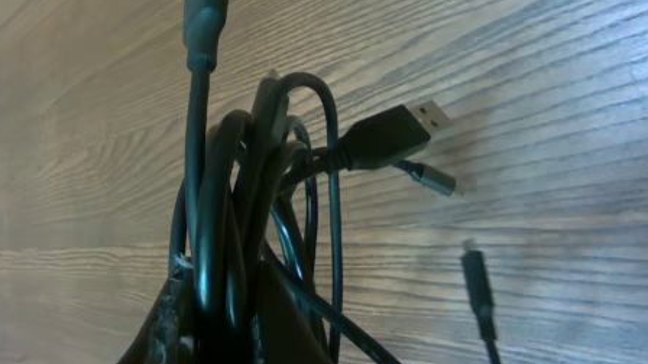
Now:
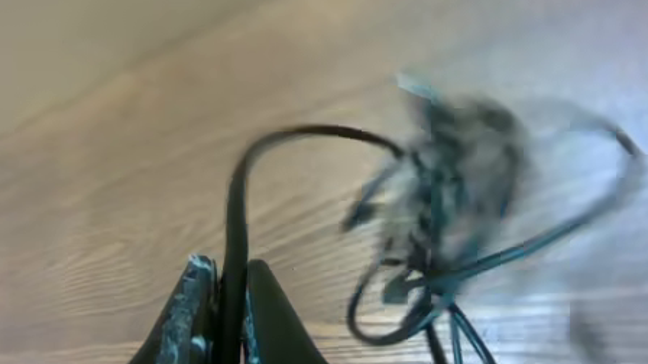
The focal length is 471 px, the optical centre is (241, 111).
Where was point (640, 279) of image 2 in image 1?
[617, 204]
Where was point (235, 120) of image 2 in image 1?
[172, 11]
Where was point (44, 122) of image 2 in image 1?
[13, 25]
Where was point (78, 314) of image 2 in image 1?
[62, 218]
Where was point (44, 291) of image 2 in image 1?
[34, 195]
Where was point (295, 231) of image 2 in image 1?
hidden
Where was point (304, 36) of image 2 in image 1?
out of view
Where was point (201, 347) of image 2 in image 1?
on the gripper
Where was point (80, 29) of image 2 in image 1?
out of view
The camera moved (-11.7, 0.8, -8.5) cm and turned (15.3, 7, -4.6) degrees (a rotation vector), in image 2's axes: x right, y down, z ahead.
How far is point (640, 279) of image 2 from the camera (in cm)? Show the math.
Same point in image 1: (617, 204)
Lens distortion: small
Without the rotation = (617, 204) rotated by (-15.3, -7, 4.6) degrees = (548, 360)
Disparity in x = 548 − 640 = -92 px
Pixels from centre = 548 − 241 = 307 px
Depth = (focal length × move right − pixels from centre × move ahead) / disparity = (471 × (-11.7) − 307 × (-8.5)) / (-92) = (-5510.7 − (-2609.5)) / (-92) = -2901.2 / (-92) = 31.5 cm
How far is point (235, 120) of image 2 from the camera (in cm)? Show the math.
Same point in image 1: (172, 11)
Lens distortion: small
Without the rotation = (172, 11) rotated by (-15.3, -7, 4.6) degrees = (117, 130)
Disparity in x = 117 − 235 = -118 px
Pixels from centre = 117 − 241 = -124 px
Depth = (focal length × move right − pixels from centre × move ahead) / disparity = (471 × (-11.7) − (-124) × (-8.5)) / (-118) = (-5510.7 − 1054) / (-118) = -6564.7 / (-118) = 55.6 cm
